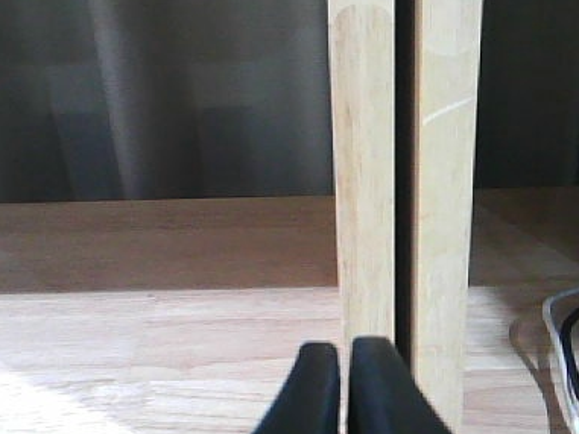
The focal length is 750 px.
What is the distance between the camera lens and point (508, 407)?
348mm

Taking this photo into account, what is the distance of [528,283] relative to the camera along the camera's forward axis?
437 millimetres

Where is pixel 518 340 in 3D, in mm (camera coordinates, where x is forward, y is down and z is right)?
(390, 65, 121)

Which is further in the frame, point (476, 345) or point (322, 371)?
point (476, 345)

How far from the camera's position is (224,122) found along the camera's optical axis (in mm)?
634

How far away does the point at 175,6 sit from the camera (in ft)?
1.94

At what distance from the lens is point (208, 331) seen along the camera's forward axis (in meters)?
0.42

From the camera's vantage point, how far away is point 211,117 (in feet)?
2.08

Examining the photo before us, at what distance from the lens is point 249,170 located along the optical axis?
65.1 cm

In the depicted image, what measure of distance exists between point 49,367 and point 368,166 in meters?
0.25

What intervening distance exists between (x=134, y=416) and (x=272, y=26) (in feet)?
1.12

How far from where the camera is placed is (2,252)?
51.4cm

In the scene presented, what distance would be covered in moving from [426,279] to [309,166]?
400 mm

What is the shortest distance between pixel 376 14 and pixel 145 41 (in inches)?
16.89

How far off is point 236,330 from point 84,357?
79 mm

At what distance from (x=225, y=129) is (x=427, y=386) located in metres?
0.41

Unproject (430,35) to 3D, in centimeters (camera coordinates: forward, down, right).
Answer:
(20.6, -5.1, 3.9)

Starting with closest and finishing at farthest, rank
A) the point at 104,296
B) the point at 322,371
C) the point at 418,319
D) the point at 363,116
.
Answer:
the point at 322,371 < the point at 363,116 < the point at 418,319 < the point at 104,296

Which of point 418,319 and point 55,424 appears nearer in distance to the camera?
point 418,319

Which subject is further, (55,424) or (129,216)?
(129,216)

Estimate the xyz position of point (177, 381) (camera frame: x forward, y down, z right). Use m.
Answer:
(0.380, 0.082, -0.055)

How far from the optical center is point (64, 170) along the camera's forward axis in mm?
669

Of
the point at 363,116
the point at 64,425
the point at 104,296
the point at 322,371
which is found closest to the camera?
the point at 322,371
